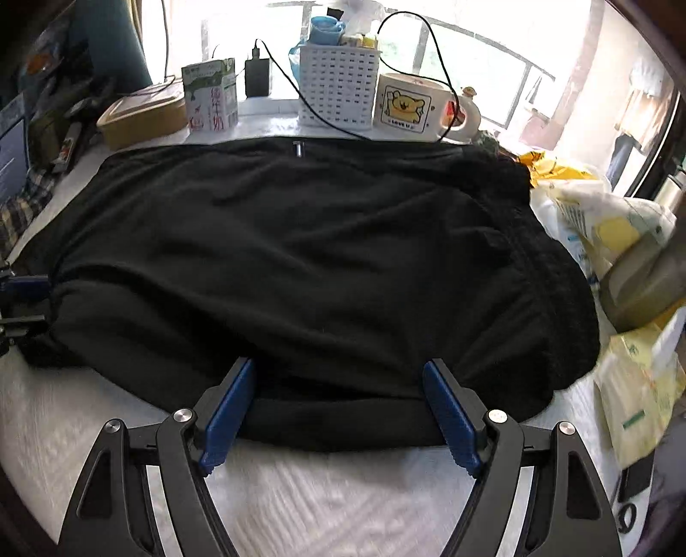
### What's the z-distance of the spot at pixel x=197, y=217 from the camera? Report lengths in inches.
~6.0 inches

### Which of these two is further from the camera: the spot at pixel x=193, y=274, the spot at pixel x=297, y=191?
the spot at pixel x=297, y=191

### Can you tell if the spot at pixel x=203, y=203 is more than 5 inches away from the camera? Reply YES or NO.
YES

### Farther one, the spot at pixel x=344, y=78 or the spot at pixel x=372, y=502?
the spot at pixel x=344, y=78

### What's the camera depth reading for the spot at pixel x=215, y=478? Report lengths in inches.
~3.3 inches

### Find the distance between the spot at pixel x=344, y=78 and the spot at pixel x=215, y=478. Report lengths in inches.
~14.3 inches

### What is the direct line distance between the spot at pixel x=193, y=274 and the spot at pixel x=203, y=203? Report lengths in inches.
~2.5 inches

